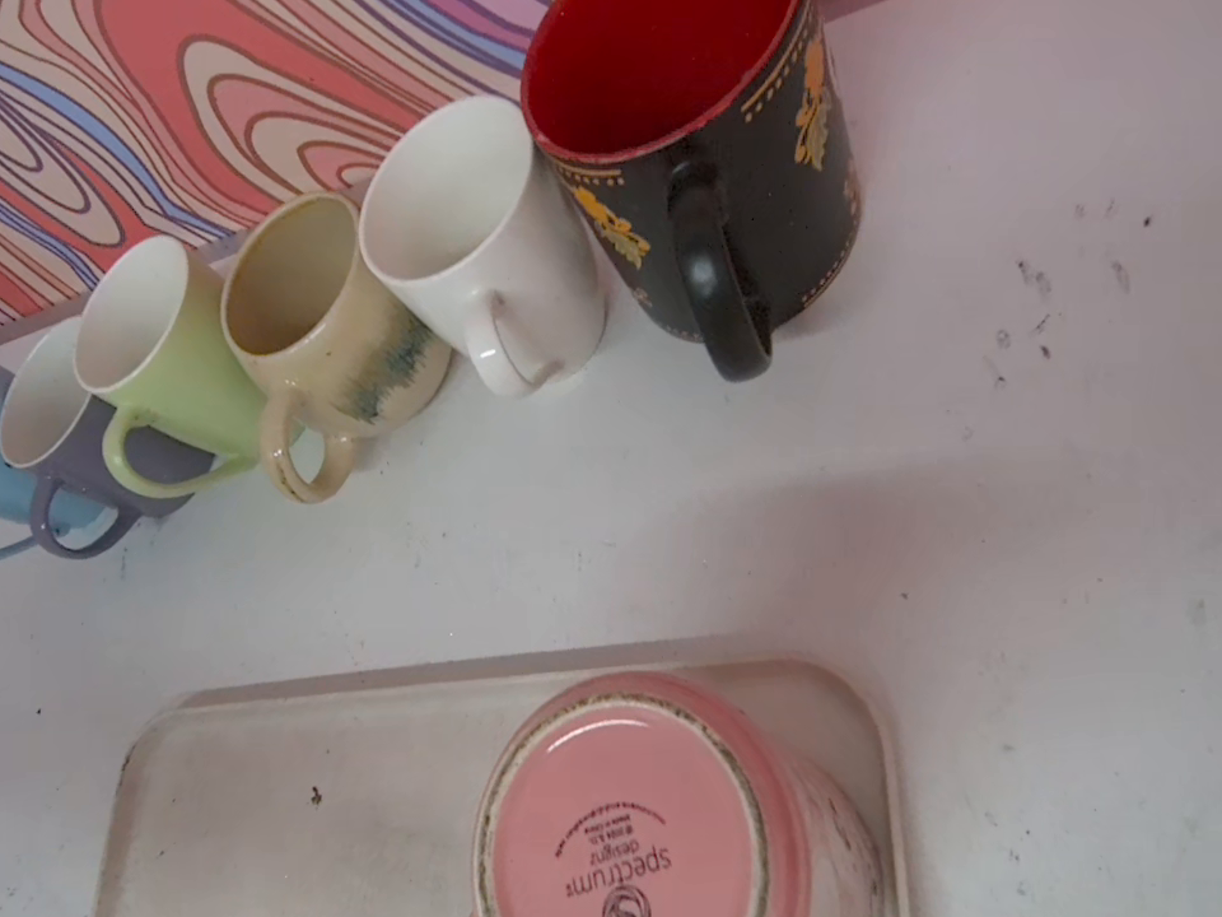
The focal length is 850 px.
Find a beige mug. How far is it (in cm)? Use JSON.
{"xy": [345, 358], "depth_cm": 37.8}
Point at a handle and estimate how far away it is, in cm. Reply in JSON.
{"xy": [727, 306], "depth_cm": 27.5}
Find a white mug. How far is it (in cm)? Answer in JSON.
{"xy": [447, 194], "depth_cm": 36.1}
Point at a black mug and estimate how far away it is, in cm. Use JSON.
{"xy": [676, 77], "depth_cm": 35.4}
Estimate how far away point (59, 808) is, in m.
0.49
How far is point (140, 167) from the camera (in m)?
0.58
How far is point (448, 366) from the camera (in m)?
0.42
